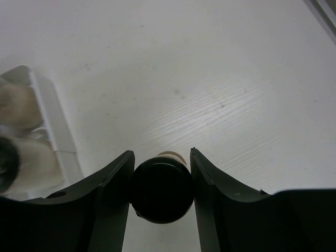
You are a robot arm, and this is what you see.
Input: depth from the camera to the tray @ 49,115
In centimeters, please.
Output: 26.9 cm.
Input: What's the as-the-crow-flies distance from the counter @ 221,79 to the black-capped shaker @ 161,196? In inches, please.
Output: 8.6 in.
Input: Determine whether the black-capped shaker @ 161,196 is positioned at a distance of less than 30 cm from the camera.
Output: Yes.
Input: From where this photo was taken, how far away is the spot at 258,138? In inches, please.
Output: 10.7 in.
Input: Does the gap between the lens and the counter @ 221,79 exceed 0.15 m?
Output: Yes.
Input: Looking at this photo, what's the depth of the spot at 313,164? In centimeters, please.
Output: 25.9 cm.
